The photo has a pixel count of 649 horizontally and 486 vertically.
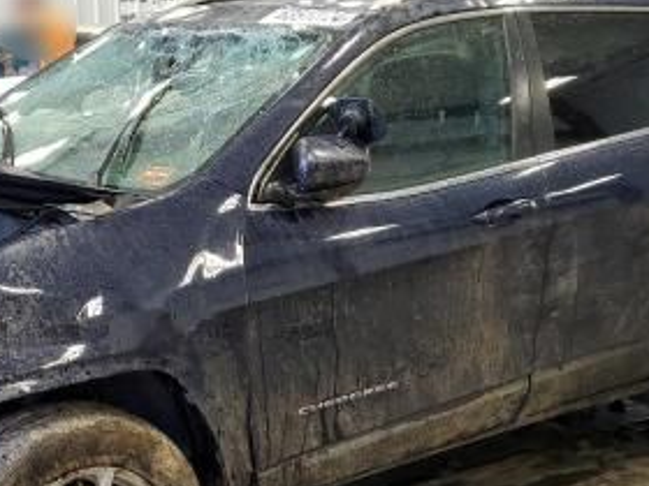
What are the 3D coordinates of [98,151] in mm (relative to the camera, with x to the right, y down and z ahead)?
(-632, -257, 3278)

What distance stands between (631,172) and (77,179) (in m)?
1.71

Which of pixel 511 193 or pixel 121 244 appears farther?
pixel 511 193

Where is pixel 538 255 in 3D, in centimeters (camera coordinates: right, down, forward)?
(61, 4, 351)

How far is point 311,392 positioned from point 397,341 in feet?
1.01

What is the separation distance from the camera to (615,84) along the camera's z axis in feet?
12.7

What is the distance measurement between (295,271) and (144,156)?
555 mm

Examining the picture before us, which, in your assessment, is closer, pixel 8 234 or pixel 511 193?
pixel 8 234

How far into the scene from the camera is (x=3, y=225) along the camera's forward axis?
2.75 m

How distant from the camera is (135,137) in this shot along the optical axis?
3.28 meters

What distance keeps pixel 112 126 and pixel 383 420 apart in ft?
3.74

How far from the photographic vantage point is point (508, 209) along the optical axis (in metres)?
3.42

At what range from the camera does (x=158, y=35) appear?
3811 mm

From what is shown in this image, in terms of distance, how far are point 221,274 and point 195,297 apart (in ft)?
0.31

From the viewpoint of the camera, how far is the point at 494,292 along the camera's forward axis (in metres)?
3.42

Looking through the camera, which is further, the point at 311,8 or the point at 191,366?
the point at 311,8

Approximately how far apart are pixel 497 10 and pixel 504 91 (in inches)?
9.5

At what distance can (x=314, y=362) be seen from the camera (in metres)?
3.02

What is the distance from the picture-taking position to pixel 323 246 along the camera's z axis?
9.88 feet

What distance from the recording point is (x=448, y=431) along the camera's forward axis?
3.43m

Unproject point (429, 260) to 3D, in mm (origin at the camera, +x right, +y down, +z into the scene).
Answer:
(280, 50, 3236)
